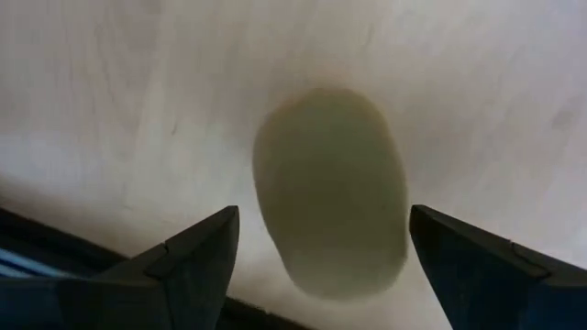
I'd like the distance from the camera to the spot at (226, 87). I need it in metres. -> ~0.113 metres
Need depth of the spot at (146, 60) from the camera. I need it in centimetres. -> ~11.1 centimetres
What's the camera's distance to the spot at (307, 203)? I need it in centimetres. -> ~11.6 centimetres
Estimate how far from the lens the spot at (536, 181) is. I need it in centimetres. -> ~11.9 centimetres
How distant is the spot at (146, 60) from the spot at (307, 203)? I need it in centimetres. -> ~8.2 centimetres
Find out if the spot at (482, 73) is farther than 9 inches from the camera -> nope
